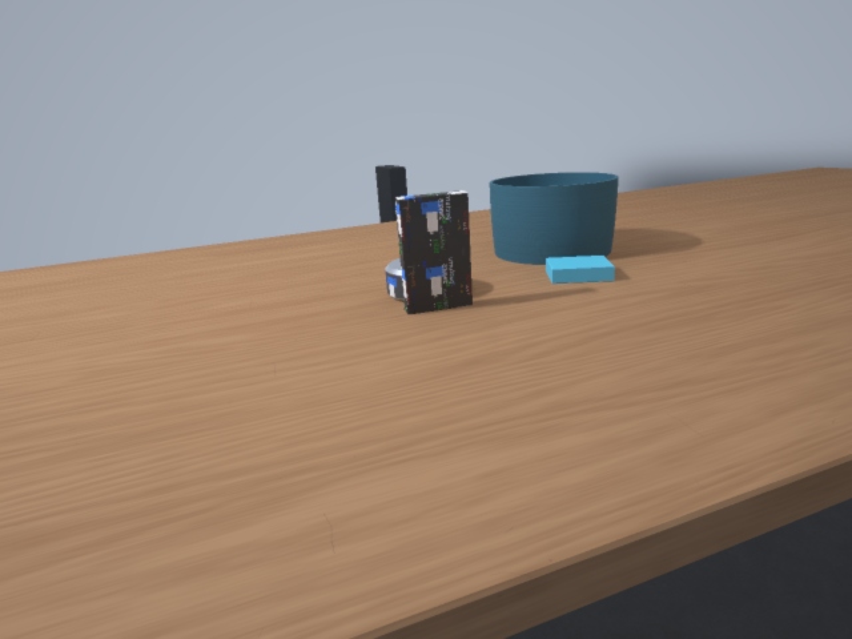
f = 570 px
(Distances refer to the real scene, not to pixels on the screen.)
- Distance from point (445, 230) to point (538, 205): 192 mm
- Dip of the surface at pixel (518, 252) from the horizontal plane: 85 degrees
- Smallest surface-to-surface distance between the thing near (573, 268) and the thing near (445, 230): 107 mm
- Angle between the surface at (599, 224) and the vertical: 3 degrees
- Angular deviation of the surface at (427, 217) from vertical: 0 degrees
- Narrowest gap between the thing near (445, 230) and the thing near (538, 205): 161 mm
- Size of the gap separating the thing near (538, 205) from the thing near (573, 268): 30 mm
